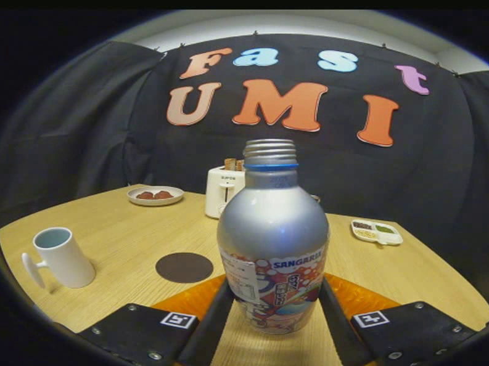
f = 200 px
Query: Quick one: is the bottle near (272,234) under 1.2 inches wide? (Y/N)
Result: N
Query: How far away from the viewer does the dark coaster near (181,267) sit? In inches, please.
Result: 12.4 inches
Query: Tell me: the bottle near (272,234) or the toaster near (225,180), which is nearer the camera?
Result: the bottle
